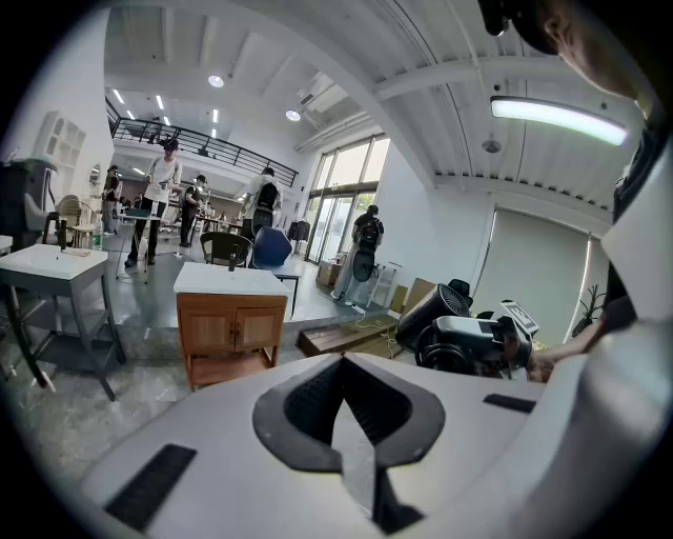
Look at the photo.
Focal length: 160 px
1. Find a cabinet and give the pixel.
x=229, y=316
